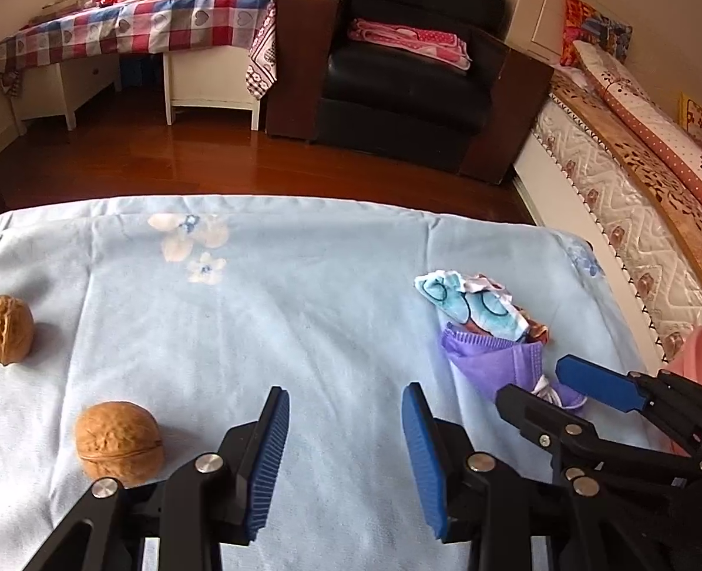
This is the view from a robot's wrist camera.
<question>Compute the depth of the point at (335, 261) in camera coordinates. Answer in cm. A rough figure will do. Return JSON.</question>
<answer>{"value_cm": 22}</answer>
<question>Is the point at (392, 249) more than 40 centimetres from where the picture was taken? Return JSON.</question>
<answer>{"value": false}</answer>
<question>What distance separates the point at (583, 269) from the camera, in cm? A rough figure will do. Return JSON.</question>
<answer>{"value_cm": 26}</answer>
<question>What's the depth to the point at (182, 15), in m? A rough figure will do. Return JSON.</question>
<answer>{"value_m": 0.83}</answer>
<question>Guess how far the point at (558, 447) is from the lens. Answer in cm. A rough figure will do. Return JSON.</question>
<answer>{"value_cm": 11}</answer>
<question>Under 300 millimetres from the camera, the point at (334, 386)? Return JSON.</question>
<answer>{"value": true}</answer>
